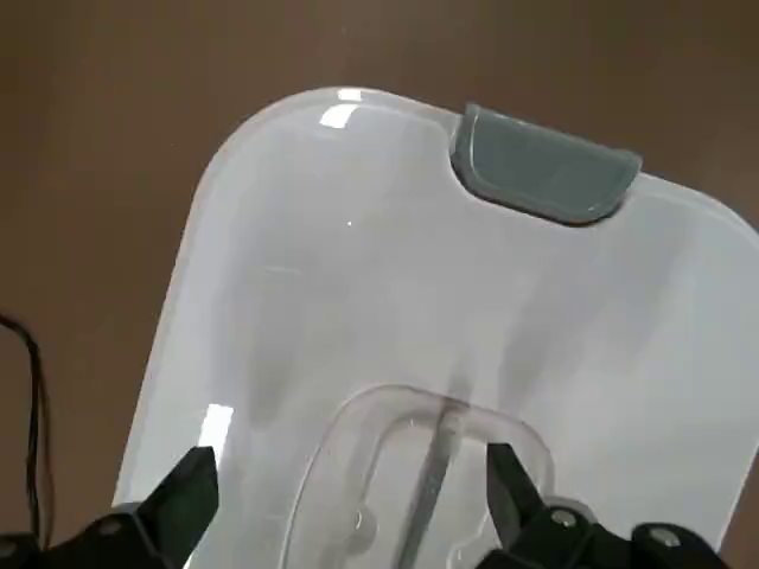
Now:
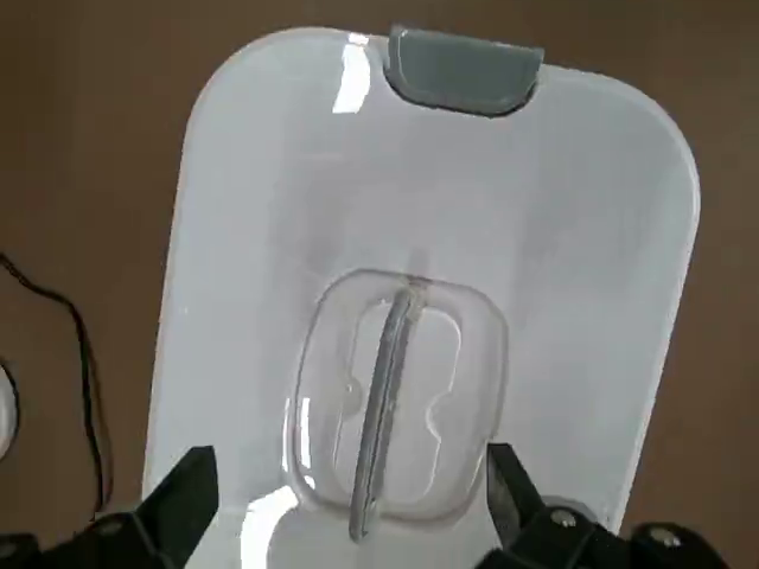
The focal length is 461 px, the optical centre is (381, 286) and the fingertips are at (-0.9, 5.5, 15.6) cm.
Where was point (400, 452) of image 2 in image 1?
out of view
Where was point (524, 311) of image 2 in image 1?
[577, 452]
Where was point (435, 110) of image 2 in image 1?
[504, 210]
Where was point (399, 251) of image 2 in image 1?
[439, 368]
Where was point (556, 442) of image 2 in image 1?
out of view
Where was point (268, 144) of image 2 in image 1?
[295, 221]
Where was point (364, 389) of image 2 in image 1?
[378, 522]
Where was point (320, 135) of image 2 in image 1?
[360, 220]
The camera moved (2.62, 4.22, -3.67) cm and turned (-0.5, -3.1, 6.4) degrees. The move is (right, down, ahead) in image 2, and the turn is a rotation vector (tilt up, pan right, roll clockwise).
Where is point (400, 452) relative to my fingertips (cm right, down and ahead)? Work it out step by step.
Same point in image 1: out of view, so can't triangulate
Depth by eye ≈ 22.2 cm
Right of the camera = (x - centre x) × depth / focal length = (400 - 381) × 22.2 / 461 = 0.9 cm
Down from the camera = (y - centre y) × depth / focal length = (452 - 286) × 22.2 / 461 = 8.0 cm
From the fingertips = (right, down, depth) - fingertips = (0.9, 8.0, 22.2) - (-0.9, 5.5, 15.6) = (1.8, 2.5, 6.6) cm
Between the fingers? no
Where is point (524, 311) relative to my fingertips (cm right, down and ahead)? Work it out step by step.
Same point in image 1: (577, 452)
Lens distortion: small
With the camera's turn undone = (577, 452) rotated by (0.5, 3.1, -6.4) degrees = (624, 427)
Shift in y = 427 - 311 = 116 px
Pixels from centre = 427 - 286 = 141 px
Depth = (focal length × move down - pixels from centre × move ahead) / shift = (461 × 4.22 - 141 × (-3.67)) / 116 = (1945.42 - (-517.47)) / 116 = 2462.89 / 116 = 21.2 cm
Right of the camera = (x - centre x) × depth / focal length = (524 - 381) × 21.2 / 461 = 6.6 cm
Down from the camera = (y - centre y) × depth / focal length = (311 - 286) × 21.2 / 461 = 1.1 cm
From the fingertips = (right, down, depth) - fingertips = (6.6, 1.1, 21.2) - (-0.9, 5.5, 15.6) = (7.5, -4.4, 5.6) cm
Between the fingers? no
